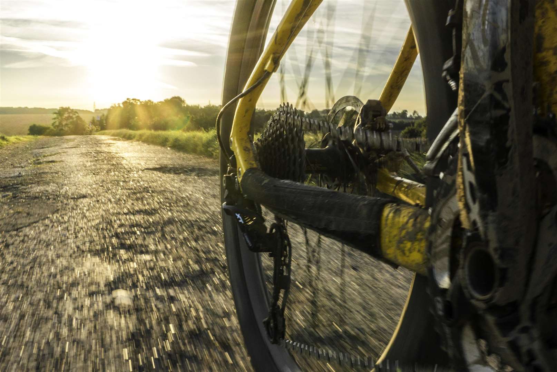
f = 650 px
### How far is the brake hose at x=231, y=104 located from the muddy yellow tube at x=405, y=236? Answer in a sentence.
A string stretched from the brake hose at x=231, y=104 to the muddy yellow tube at x=405, y=236 would measure 32.3 centimeters.

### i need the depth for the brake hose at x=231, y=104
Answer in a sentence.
Measured from the camera, the brake hose at x=231, y=104 is 72.0 centimeters away.

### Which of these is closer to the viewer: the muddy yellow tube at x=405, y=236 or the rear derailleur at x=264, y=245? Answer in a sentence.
Of the muddy yellow tube at x=405, y=236 and the rear derailleur at x=264, y=245, the one in front from the camera's view is the muddy yellow tube.

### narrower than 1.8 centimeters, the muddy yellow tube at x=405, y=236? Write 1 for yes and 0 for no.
0

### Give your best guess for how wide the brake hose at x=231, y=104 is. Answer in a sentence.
In reality, the brake hose at x=231, y=104 is 0.5 centimeters wide.

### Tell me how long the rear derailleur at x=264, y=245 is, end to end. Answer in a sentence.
The actual length of the rear derailleur at x=264, y=245 is close to 18.2 centimeters.

